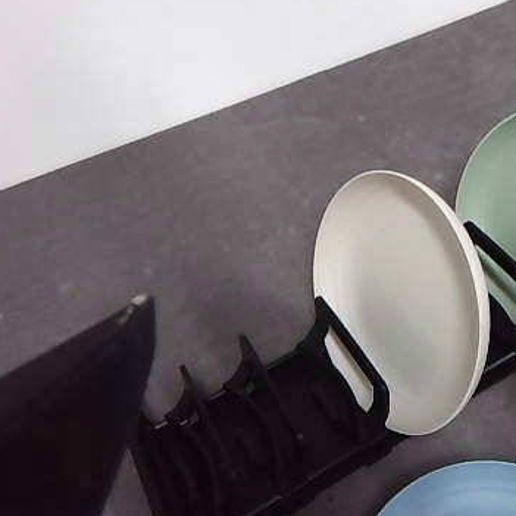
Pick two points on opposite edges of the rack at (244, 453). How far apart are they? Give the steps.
Actual size: about 17.6 cm
Edge pixels: (144, 486), (373, 369)
Apparent size = sqrt((373 - 144)^2 + (486 - 369)^2) = 257 px
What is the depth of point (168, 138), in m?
0.866
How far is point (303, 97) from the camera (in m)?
0.916
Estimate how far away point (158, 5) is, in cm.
77.8
